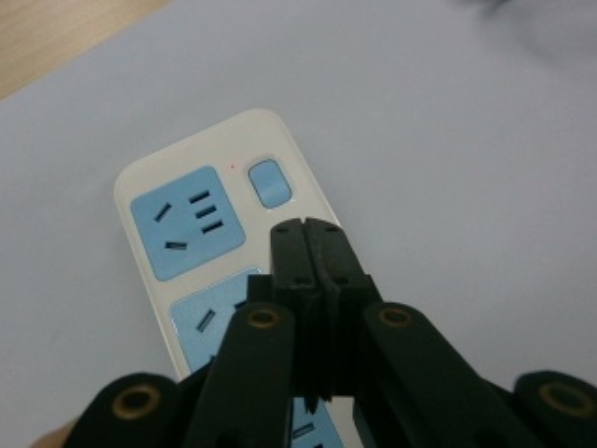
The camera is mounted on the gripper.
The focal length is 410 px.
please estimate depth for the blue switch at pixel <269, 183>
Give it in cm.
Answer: 15 centimetres or so.
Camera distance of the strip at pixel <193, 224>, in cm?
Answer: Depth: 14 centimetres.
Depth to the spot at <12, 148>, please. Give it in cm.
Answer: 19 centimetres from the camera.
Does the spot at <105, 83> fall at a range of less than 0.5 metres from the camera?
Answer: yes
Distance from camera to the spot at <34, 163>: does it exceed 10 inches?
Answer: no
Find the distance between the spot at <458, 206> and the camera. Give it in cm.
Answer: The camera is 17 centimetres from the spot at <458, 206>.
